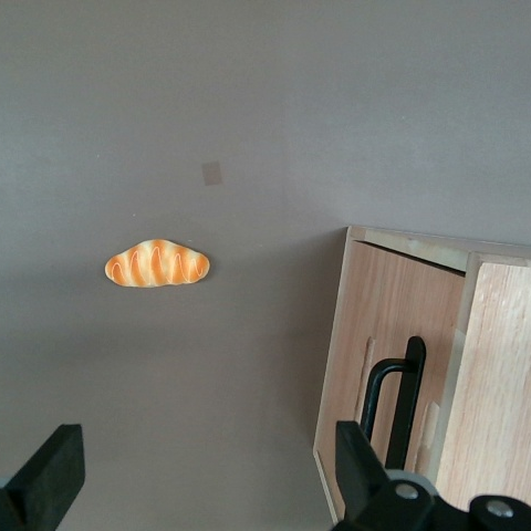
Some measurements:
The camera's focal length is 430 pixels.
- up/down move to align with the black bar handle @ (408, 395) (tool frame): down: 7.4 centimeters
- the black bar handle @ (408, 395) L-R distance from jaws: right: 14.8 centimeters
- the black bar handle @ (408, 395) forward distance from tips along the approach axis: 16.5 centimeters
